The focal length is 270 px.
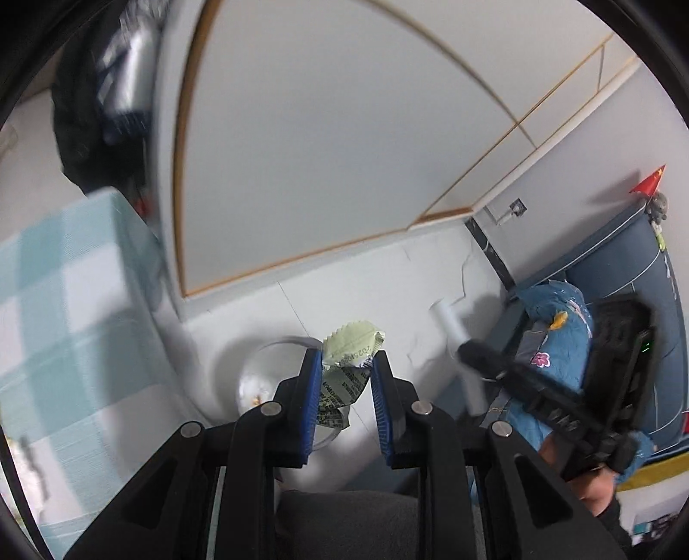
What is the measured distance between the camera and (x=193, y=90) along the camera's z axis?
143 mm

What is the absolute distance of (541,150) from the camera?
2.866 feet

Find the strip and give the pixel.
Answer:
(452,320)

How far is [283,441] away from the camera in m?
0.063

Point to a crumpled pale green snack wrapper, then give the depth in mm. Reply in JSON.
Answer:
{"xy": [351, 349], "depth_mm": 113}

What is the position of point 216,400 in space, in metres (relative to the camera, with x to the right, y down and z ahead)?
(-0.288, 0.242, 0.517)

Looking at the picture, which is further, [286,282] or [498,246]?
[498,246]

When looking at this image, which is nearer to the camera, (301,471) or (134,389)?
(134,389)

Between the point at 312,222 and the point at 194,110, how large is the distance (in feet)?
1.143

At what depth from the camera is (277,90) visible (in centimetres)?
19.3

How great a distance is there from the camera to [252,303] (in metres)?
0.656

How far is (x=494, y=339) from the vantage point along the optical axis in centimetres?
90.4

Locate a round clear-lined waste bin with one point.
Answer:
(263, 371)

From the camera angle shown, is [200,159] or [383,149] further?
[383,149]

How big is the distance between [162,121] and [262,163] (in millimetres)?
146

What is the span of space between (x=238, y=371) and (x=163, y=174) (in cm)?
48.2

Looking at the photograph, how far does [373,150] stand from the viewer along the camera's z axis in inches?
14.73

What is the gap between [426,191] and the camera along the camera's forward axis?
667 millimetres

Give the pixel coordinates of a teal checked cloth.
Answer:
[64, 310]

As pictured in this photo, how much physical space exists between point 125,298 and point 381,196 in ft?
1.705

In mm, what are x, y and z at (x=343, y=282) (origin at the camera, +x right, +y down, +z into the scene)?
(1, -33, 816)
